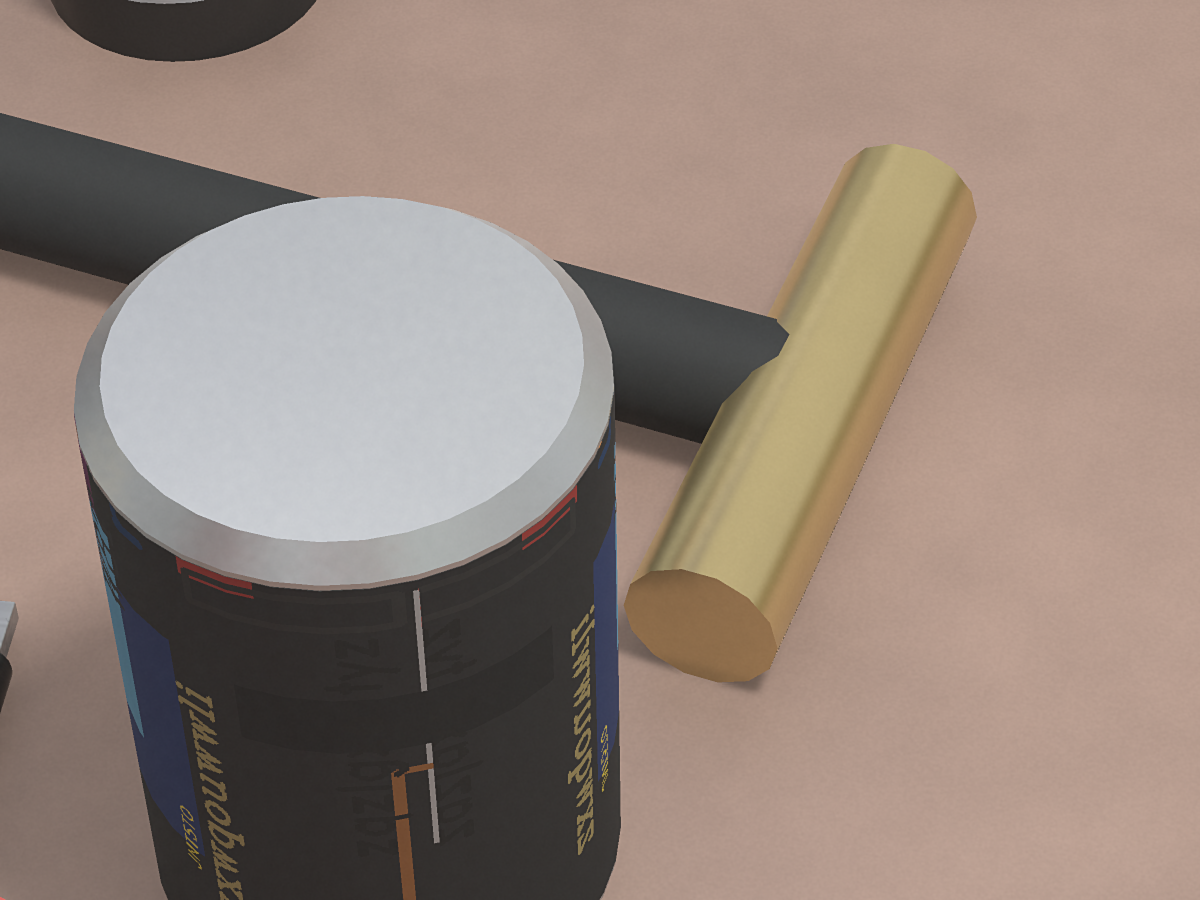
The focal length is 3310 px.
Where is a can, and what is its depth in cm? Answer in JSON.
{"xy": [362, 557], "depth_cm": 43.0}
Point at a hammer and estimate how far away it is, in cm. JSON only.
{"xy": [673, 358], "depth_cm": 57.3}
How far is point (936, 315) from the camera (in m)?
0.612
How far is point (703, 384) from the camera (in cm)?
57.2
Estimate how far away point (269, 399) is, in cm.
44.7
